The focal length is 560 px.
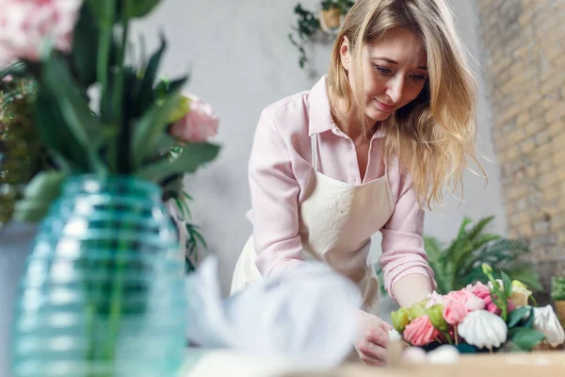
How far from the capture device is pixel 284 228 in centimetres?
147

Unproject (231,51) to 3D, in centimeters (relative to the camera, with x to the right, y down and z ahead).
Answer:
(-38, -102, 419)

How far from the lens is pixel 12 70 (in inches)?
29.2

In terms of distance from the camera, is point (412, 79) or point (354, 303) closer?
point (354, 303)

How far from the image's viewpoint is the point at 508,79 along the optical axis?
14.4ft

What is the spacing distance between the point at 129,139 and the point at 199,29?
3.84 m

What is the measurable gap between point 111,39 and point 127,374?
307mm

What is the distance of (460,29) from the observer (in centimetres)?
466

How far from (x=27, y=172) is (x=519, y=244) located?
3850 mm

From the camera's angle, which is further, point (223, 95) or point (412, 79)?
point (223, 95)

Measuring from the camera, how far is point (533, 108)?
4.09m

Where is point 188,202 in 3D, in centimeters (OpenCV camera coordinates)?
(-65, 9, 388)

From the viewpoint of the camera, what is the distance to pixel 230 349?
53 centimetres

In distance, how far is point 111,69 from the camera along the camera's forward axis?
1.81 feet

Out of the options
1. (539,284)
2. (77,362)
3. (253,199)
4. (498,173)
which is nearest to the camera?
(77,362)

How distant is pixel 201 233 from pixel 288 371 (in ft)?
11.7

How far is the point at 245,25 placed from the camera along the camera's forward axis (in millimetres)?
4238

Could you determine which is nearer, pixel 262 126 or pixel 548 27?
pixel 262 126

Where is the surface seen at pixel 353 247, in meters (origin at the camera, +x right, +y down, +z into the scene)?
(0.22, 0.18, 1.71)

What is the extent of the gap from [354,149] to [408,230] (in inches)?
11.4

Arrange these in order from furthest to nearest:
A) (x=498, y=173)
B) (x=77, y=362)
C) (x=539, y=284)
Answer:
(x=498, y=173), (x=539, y=284), (x=77, y=362)

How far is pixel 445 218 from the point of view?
424 cm

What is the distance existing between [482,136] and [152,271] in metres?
4.35
